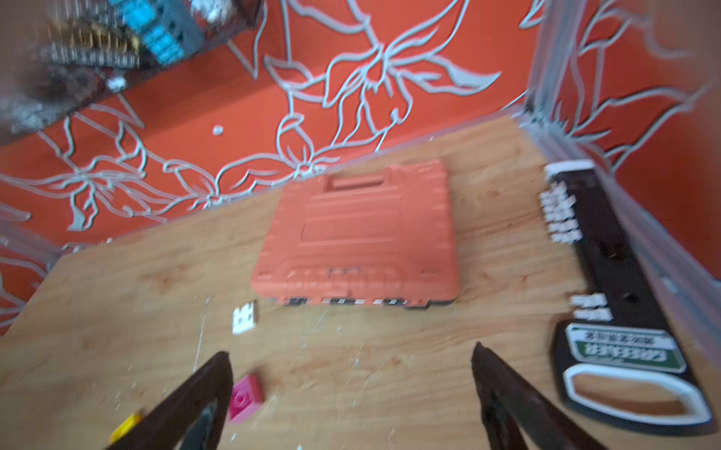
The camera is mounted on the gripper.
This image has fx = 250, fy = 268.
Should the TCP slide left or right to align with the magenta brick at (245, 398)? left
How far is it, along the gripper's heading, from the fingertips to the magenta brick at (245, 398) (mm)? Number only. 112
